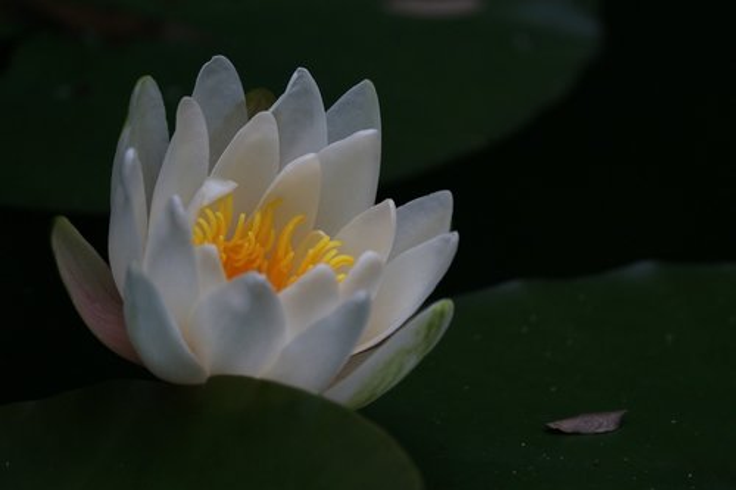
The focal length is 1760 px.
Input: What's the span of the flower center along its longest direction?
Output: approx. 4.5 cm
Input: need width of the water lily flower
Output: approx. 11.0 cm
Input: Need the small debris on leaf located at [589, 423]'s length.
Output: approx. 2.2 cm
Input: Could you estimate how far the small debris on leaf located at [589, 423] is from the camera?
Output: approx. 51.9 cm
